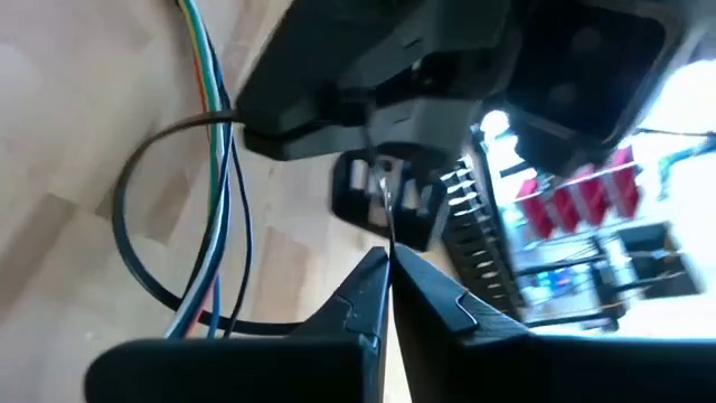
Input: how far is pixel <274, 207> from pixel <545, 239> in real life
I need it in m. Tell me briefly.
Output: I get 3.856 m.
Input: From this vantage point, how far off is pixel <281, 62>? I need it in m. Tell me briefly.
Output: Around 0.071 m.
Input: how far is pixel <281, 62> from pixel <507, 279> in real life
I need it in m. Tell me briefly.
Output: 0.391 m
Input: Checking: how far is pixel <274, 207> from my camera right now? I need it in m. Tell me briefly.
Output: Somewhere near 0.201 m.
